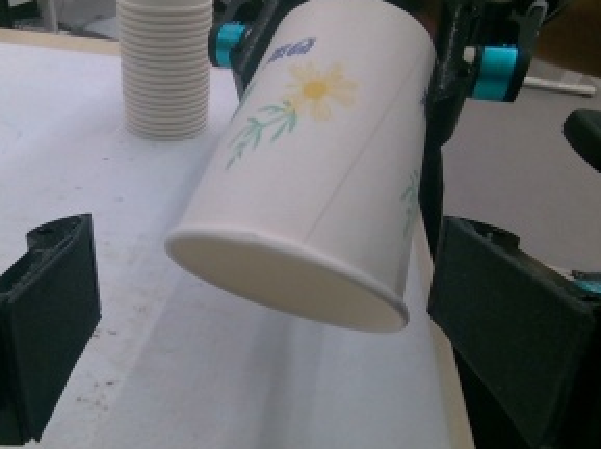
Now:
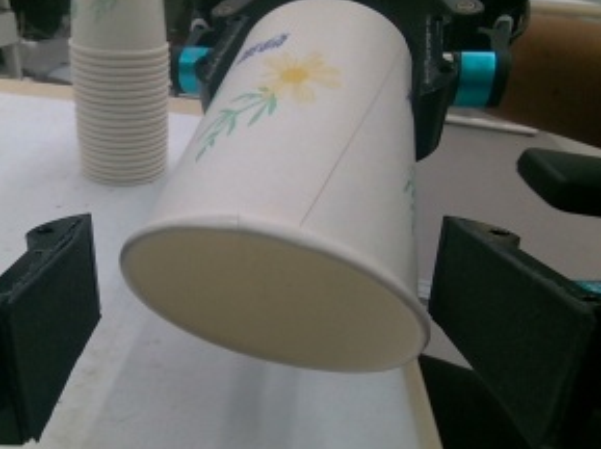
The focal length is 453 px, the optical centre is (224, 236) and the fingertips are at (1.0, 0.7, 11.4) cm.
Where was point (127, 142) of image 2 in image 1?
[171, 98]
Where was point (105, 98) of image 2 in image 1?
[150, 55]
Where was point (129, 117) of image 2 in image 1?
[173, 73]
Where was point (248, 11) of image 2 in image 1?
out of view
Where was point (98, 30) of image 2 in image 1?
out of view
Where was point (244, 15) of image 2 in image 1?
out of view
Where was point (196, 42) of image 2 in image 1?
[233, 16]
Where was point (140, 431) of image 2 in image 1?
[185, 360]
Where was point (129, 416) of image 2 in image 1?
[177, 347]
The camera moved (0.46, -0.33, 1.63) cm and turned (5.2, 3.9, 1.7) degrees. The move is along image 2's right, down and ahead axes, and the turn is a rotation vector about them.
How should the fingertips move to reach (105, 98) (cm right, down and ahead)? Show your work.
In image 1: (150, 55)
Lens distortion: small, but the point shifts too little to triangulate reliably
Estimated depth ≈ 32.0 cm
Right of the camera = (x − centre x) × depth ÷ focal length = (105 − 224) × 32.0 ÷ 453 = -8.4 cm
Down from the camera = (y − centre y) × depth ÷ focal length = (98 − 236) × 32.0 ÷ 453 = -9.7 cm
Offset = (right, down, depth) − fingertips = (-8.4, -9.7, 32.0) − (1.0, 0.7, 11.4) = (-9.4, -10.4, 20.6) cm
Between the fingers? no
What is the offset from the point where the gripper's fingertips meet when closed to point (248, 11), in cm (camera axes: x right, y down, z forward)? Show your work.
In image 1: out of view, so can't triangulate
Estimated depth ≈ 14.9 cm
Right of the camera = (x − centre x) × depth ÷ focal length = (248 − 224) × 14.9 ÷ 453 = 0.8 cm
Down from the camera = (y − centre y) × depth ÷ focal length = (11 − 236) × 14.9 ÷ 453 = -7.4 cm
Offset = (right, down, depth) − fingertips = (0.8, -7.4, 14.9) − (1.0, 0.7, 11.4) = (-0.2, -8.1, 3.5) cm
Between the fingers? no
